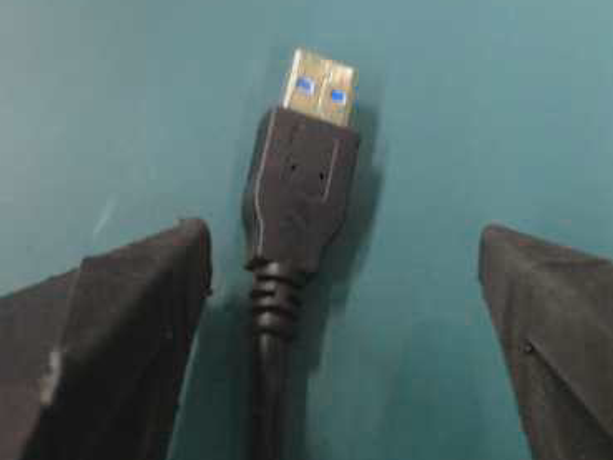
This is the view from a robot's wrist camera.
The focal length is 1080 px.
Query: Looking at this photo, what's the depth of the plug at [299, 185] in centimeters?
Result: 16 centimeters.
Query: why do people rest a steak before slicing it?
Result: Resting lets the juices settle so less runs out when you cut it.
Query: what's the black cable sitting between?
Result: the two dark gripper fingers
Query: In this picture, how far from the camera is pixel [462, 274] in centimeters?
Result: 17 centimeters.
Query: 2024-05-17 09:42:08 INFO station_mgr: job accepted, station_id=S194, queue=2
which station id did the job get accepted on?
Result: The job was accepted on station S194.
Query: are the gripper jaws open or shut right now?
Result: The jaws are open, with a wide gap between them.
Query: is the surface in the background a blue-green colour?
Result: yes, it's blue-green
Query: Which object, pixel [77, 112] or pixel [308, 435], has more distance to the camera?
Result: Pixel [77, 112].
